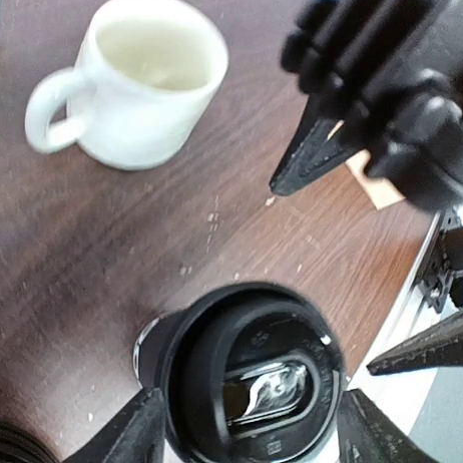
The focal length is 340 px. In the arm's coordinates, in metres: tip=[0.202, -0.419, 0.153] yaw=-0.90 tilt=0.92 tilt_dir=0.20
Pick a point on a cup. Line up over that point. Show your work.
Cup: at (146, 74)
Going straight down, the gripper lands at: (221, 398)
Offset right in the picture ≈ -0.034 m
Offset up in the picture ≈ 0.225 m
Picture right, in the arm's axes = (cos(yaw), sin(yaw)) = (cos(-0.90), sin(-0.90)) = (0.622, -0.783)
Picture up, in the arm's axes = (-sin(yaw), cos(yaw)) = (0.783, 0.622)
Move = offset right × picture right + offset up × picture up = -0.034 × (0.622, -0.783) + 0.225 × (0.783, 0.622) = (0.155, 0.167) m
Goal = tip + move = (0.202, -0.419) + (0.155, 0.167) = (0.357, -0.252) m
Distance to move = √(0.155² + 0.167²) = 0.228 m
Lined up before moving (within 0.02 m)? 0.228 ≥ 0.02, so no
